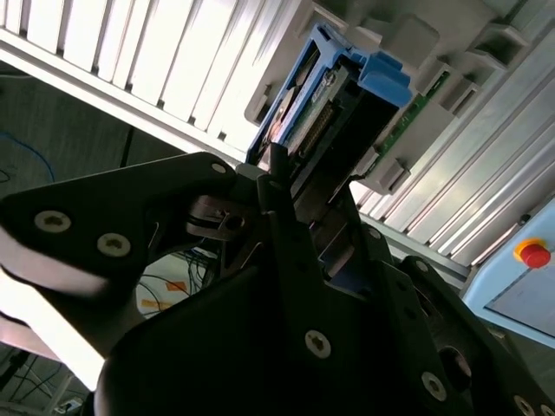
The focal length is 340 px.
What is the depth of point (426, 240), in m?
0.476
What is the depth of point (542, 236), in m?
0.413
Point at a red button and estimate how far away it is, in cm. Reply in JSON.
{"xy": [534, 255], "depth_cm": 40.8}
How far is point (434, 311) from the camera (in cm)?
10.8
